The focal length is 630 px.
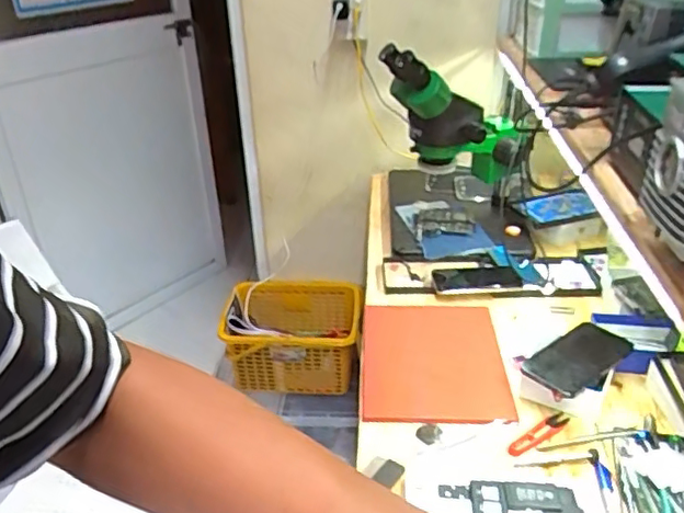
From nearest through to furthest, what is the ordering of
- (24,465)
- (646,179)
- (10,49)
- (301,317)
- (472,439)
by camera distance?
(24,465), (646,179), (472,439), (10,49), (301,317)

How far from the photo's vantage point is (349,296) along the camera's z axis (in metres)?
1.588

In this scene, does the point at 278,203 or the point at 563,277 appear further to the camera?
the point at 278,203

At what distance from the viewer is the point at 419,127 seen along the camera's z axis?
3.332ft

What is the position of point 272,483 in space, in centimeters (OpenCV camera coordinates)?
(-3.4, 11.1, 30.9)

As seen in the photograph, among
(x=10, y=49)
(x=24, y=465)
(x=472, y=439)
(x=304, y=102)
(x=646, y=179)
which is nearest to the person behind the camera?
(x=24, y=465)

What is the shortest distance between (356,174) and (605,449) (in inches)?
30.88

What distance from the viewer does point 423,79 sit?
3.049 feet

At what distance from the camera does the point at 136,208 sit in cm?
197.9

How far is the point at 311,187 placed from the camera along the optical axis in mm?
1395

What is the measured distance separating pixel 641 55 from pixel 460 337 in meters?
0.432

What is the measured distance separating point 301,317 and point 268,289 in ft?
0.378

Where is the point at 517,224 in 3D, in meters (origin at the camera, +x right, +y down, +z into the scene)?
(0.301, -0.055, 1.081)

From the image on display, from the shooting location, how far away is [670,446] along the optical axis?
0.699m

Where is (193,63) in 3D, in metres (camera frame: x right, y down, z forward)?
(-0.437, -0.569, 1.860)

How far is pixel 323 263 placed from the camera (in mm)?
1535

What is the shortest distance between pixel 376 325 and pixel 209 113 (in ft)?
4.358

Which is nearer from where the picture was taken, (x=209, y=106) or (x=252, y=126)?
(x=252, y=126)

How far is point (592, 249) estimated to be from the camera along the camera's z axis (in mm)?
1046

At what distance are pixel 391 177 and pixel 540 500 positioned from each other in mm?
813

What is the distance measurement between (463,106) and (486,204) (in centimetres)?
24.6

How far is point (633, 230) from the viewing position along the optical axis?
0.574m
